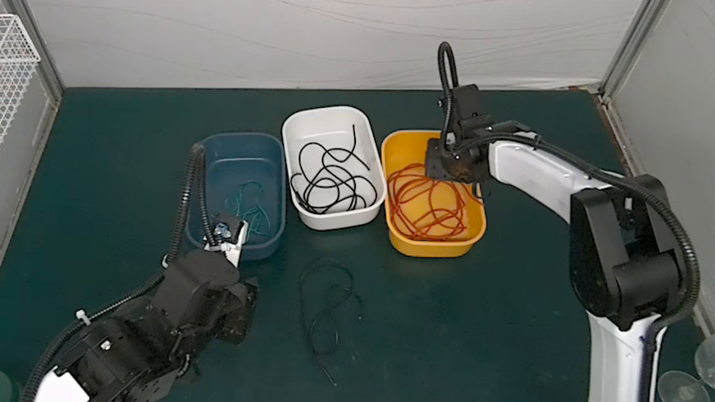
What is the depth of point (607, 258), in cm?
56.0
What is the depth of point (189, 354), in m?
0.57
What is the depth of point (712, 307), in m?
0.98
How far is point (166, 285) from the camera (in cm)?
55.3
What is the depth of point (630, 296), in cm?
56.1
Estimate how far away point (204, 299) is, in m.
0.55
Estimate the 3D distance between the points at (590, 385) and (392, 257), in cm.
38.0
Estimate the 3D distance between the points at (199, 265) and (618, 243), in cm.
40.7
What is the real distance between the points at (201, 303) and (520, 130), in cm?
46.7
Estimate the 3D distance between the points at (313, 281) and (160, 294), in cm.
44.1
